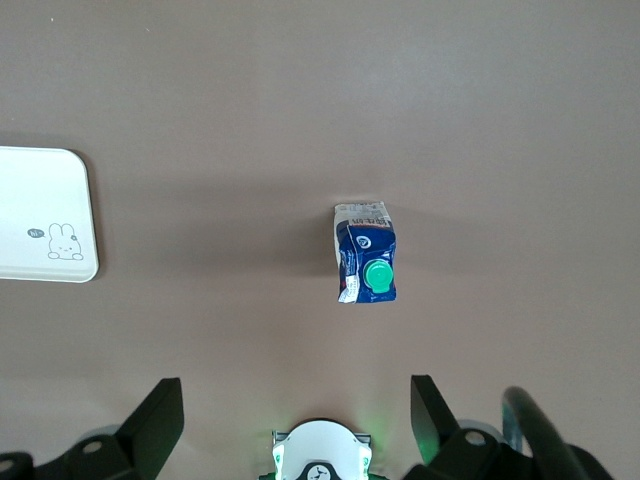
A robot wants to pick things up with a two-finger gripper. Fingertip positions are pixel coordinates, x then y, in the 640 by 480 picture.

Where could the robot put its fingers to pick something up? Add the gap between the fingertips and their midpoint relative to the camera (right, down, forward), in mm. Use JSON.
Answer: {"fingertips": [[331, 262], [401, 264]], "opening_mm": 81, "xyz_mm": [50, 25, 446]}

